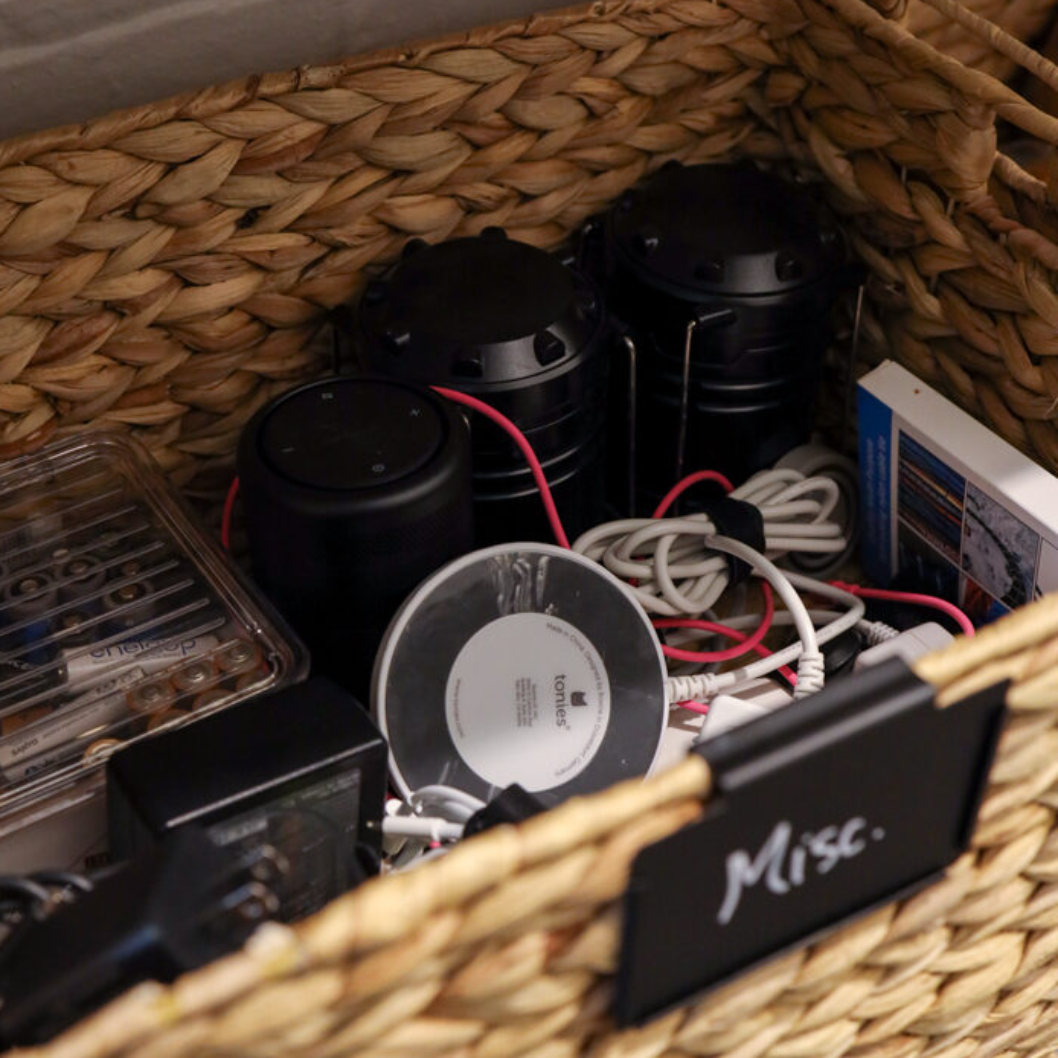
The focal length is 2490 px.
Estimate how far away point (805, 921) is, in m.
0.69
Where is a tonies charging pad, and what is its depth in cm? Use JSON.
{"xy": [519, 677], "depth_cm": 84.5}
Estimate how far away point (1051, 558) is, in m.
0.83
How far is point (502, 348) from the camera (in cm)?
88.0
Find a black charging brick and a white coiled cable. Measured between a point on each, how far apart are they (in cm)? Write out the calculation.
Black charging brick: pixel (262, 793), depth ~ 74.1 cm
White coiled cable: pixel (703, 569), depth ~ 91.5 cm
Offset in the image plane ~ 16.3 cm
Depth offset = 91.5 - 74.1 = 17.4 cm
Straight-line distance = sqrt(offset in the image plane**2 + depth offset**2) = sqrt(16.3**2 + 17.4**2) = 23.8 cm
